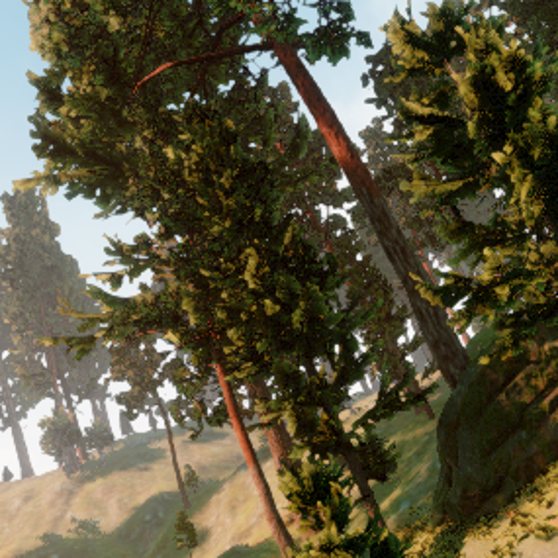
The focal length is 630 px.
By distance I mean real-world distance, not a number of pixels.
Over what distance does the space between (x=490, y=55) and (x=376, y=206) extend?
12.9 meters

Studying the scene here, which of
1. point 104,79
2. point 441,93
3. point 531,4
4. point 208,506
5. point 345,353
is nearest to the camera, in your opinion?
point 441,93

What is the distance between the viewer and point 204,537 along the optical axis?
197 feet

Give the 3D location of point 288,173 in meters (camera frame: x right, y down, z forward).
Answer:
(0.61, -7.63, 44.72)

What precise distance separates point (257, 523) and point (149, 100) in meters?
35.9

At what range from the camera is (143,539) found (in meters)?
67.3

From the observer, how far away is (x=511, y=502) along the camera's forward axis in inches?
1049

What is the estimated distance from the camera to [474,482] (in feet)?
89.8

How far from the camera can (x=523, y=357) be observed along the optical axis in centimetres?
2722

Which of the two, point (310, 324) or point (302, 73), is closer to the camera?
point (310, 324)

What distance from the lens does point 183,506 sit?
68.8 metres

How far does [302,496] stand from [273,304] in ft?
46.8

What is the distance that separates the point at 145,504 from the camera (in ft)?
241

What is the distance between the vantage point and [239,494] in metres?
63.7

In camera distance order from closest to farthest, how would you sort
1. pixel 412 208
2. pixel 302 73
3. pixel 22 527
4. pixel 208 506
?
1. pixel 302 73
2. pixel 208 506
3. pixel 412 208
4. pixel 22 527

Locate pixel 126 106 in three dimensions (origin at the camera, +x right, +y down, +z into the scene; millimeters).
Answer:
(-10369, -11682, 41620)

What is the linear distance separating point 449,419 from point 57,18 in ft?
104

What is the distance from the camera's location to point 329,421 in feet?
82.3

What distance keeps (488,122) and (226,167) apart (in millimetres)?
14130

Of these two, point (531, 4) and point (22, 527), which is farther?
point (22, 527)

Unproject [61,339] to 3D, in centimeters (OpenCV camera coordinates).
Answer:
(-1480, 405, 4194)

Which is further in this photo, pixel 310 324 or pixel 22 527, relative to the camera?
pixel 22 527

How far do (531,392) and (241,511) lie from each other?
4031 centimetres
